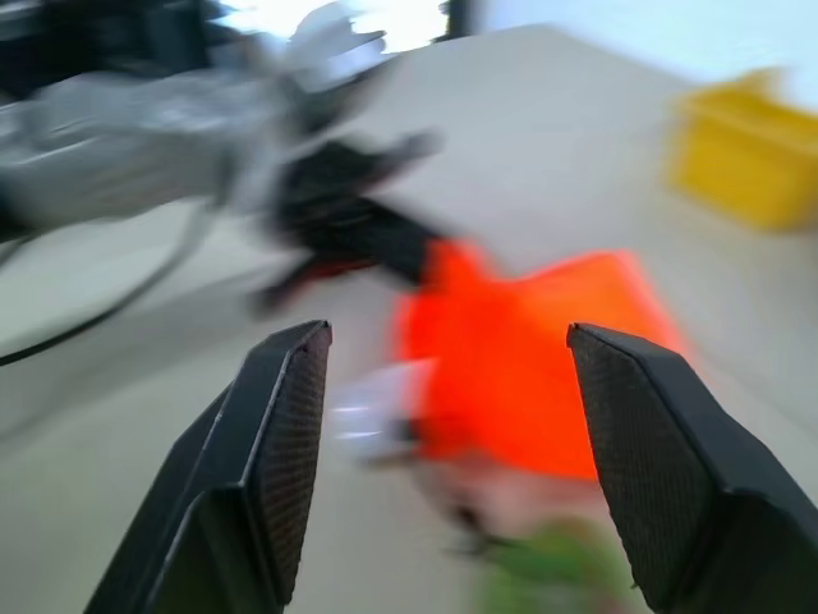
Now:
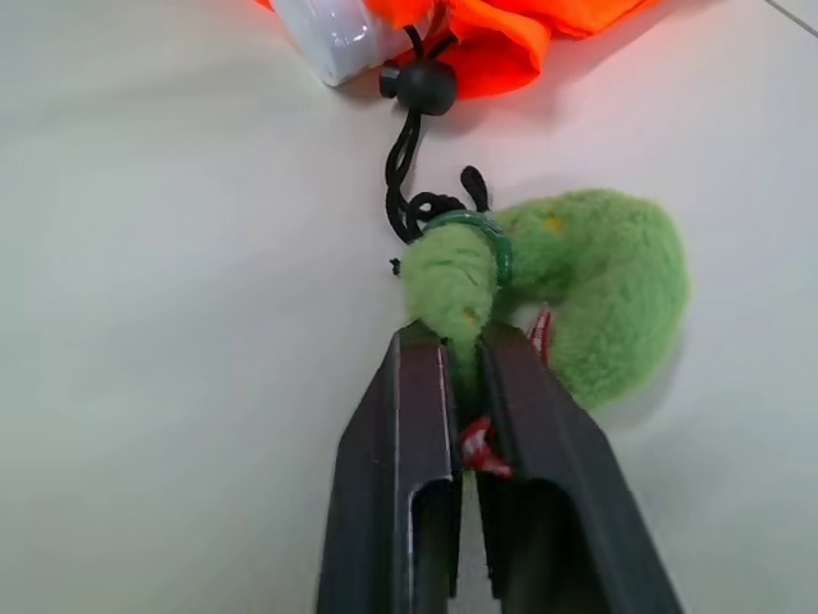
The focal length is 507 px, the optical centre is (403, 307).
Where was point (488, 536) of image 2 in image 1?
on the gripper
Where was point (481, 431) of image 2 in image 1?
out of view
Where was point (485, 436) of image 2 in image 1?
out of view
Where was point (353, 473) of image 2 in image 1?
on the gripper
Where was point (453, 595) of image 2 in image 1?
on the gripper
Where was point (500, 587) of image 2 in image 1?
on the gripper
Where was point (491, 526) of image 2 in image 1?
on the gripper
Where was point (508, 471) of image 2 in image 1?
out of view
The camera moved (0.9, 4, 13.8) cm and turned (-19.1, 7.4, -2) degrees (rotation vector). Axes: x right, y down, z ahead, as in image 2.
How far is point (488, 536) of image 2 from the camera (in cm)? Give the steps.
Same point in image 1: it moves with the camera, so can't triangulate
Estimated depth ≈ 6.8 cm
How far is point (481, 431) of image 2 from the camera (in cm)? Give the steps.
Same point in image 1: out of view, so can't triangulate
Estimated depth ≈ 6.8 cm
